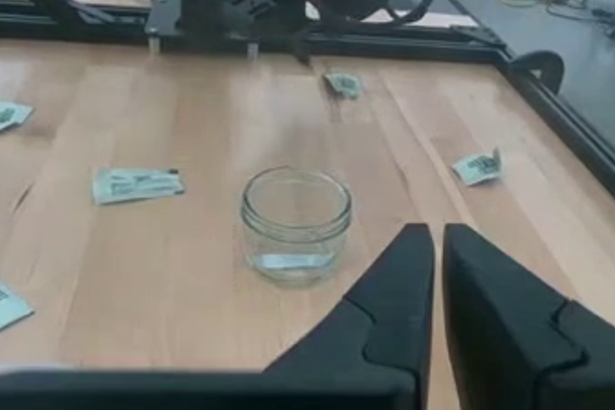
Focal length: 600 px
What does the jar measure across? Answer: 0.065 m.
